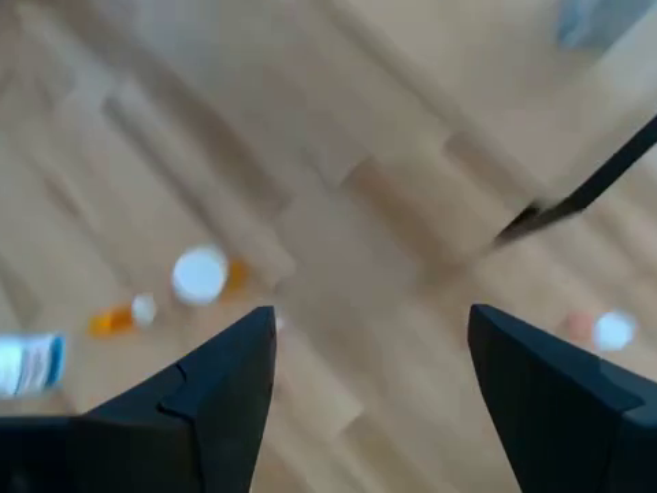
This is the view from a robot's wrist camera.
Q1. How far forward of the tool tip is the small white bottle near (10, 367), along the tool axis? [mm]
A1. 227 mm

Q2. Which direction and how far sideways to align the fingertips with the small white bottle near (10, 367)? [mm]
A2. 300 mm left

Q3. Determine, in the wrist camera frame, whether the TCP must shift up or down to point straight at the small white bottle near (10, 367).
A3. down

